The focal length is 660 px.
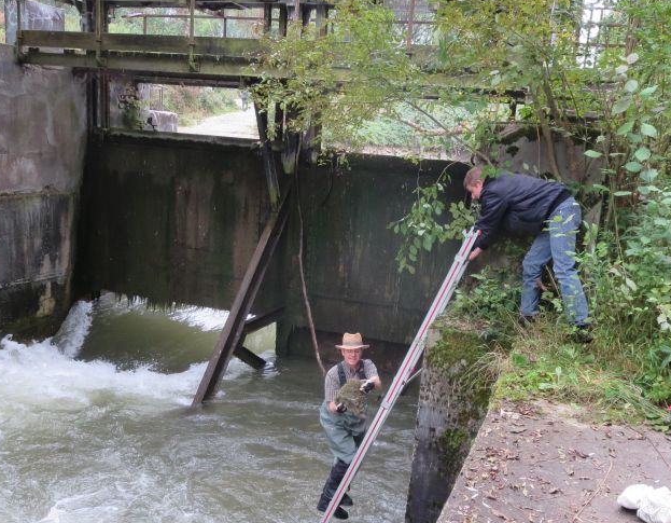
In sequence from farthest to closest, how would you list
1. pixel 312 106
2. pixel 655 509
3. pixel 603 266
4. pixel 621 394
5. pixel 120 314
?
1. pixel 120 314
2. pixel 312 106
3. pixel 603 266
4. pixel 621 394
5. pixel 655 509

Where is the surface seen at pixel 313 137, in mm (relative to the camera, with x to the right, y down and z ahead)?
(-309, -1769, 9552)

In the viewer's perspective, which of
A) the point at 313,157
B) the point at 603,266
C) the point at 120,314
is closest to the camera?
the point at 603,266

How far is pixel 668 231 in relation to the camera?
4.49 meters

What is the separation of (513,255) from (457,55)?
1786 mm

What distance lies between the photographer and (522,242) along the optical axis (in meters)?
5.40

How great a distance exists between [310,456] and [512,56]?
4.74 metres

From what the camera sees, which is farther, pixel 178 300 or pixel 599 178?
pixel 178 300

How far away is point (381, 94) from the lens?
6099 millimetres

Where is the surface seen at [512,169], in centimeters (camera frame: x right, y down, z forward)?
(150, -78, 567)

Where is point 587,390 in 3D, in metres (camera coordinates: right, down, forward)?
(1.57, 0.80, 4.09)

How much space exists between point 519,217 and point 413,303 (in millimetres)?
4558

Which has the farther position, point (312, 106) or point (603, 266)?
point (312, 106)

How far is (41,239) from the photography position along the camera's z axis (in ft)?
32.6

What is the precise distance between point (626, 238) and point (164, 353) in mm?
7759

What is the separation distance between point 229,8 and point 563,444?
9.05m

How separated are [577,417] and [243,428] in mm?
5118

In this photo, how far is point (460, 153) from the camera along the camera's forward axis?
9681 millimetres

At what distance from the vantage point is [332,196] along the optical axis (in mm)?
9650

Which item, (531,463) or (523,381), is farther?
(523,381)

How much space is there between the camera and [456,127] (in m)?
7.03

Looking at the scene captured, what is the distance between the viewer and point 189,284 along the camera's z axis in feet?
34.7

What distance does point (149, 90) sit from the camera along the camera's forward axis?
14.5 m
